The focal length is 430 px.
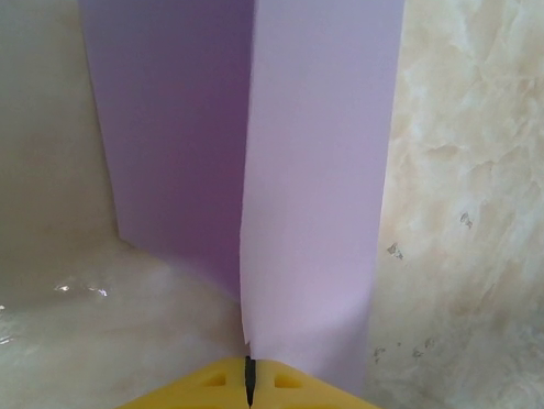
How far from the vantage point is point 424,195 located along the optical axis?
7.47 inches

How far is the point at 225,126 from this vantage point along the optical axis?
0.14 m

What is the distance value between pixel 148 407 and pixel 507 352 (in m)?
0.33

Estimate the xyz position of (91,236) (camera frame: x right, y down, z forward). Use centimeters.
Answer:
(-4.5, 0.8, 10.5)

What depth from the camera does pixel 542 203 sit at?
271 mm

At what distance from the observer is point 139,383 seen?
12.7cm

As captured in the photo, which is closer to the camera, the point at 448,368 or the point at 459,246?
the point at 459,246

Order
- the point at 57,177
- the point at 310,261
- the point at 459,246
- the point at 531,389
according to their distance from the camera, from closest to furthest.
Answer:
the point at 57,177 → the point at 310,261 → the point at 459,246 → the point at 531,389

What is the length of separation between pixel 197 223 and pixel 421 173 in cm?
9.8

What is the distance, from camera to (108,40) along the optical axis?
0.309ft

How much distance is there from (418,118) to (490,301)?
161mm

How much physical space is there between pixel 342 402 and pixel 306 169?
0.330 feet

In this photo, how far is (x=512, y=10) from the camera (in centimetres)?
18.6

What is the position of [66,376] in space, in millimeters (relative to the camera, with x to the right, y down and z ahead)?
(-56, 47, 112)

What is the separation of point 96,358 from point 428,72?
0.489ft

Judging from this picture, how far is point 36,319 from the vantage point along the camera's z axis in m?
0.10

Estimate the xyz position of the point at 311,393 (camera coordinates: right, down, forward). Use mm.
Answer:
(7, 33, 74)

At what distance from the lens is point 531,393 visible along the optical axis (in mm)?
404

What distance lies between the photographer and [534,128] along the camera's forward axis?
0.23 meters

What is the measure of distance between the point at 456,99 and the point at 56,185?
0.15 metres

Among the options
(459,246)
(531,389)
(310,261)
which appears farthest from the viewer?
(531,389)

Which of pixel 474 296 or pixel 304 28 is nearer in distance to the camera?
pixel 304 28

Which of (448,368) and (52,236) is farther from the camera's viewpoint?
(448,368)
